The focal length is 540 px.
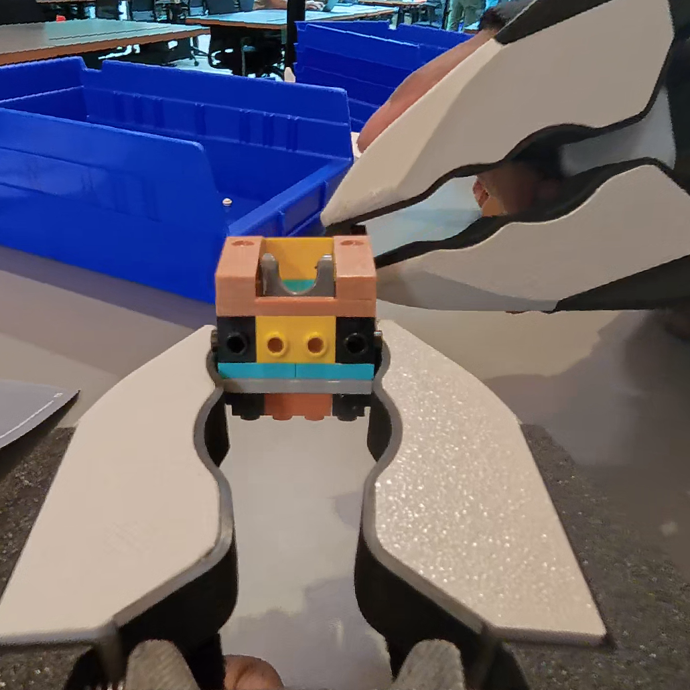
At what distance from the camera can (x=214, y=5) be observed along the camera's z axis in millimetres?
4322

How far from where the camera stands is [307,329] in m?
0.108

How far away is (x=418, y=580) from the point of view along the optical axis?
0.067 meters

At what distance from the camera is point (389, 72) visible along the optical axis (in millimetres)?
780

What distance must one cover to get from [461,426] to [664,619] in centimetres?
3.9

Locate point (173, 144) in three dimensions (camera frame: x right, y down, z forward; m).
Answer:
(-0.092, -0.106, 0.284)

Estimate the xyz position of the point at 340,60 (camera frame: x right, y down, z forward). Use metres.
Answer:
(-0.012, -0.429, 0.841)

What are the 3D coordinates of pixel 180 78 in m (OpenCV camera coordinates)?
(-0.151, -0.240, 0.488)

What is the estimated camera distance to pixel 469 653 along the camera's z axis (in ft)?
0.210

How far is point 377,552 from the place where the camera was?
71mm

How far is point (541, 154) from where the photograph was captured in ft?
0.589

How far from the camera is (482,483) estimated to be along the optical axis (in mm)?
83

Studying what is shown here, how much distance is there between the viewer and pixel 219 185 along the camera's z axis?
0.515 meters
